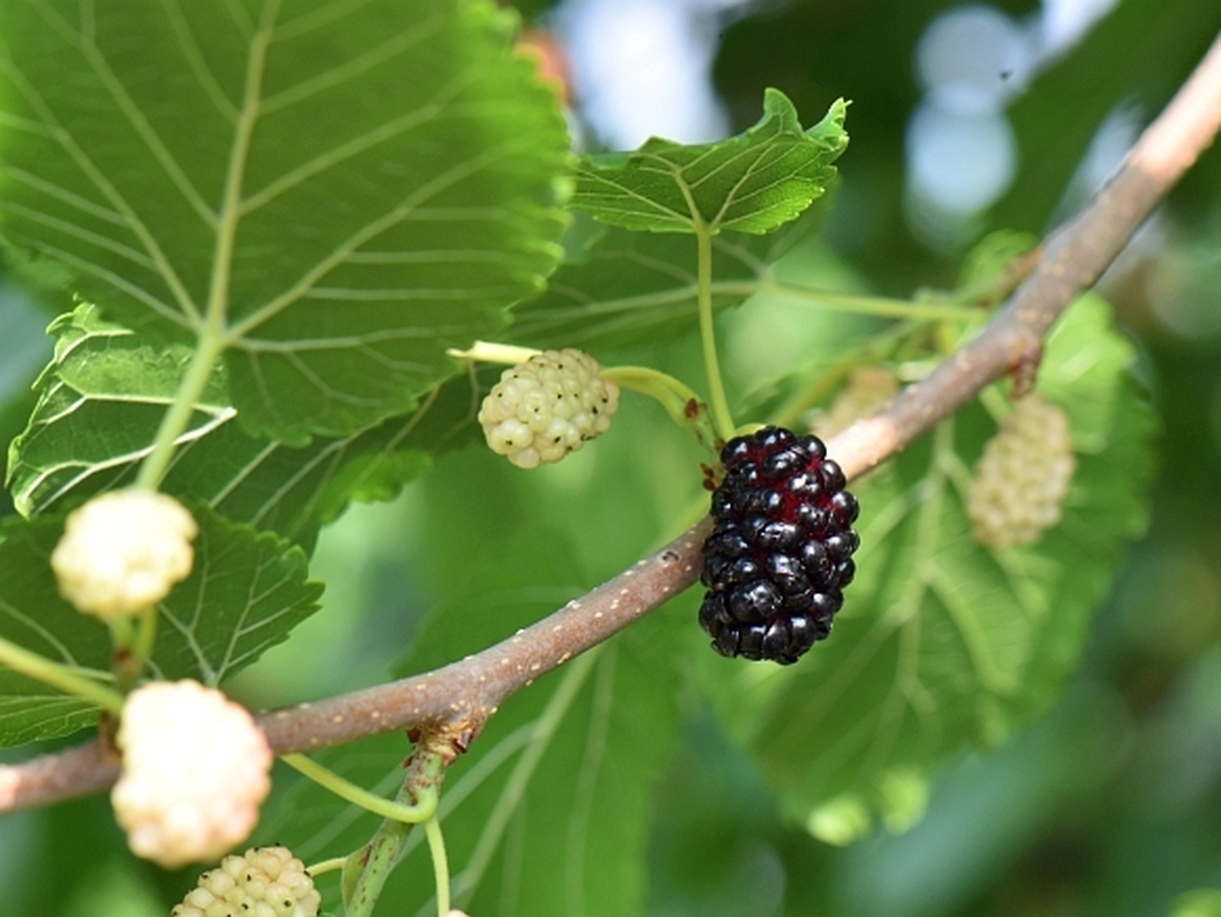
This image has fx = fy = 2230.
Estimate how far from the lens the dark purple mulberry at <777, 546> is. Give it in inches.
7.8in

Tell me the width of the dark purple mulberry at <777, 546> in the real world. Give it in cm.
1.3cm

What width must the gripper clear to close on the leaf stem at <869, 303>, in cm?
0.2cm

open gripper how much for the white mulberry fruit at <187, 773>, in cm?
1.3cm

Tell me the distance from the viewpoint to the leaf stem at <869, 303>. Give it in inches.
9.6in

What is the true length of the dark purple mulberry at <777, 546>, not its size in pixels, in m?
0.021m

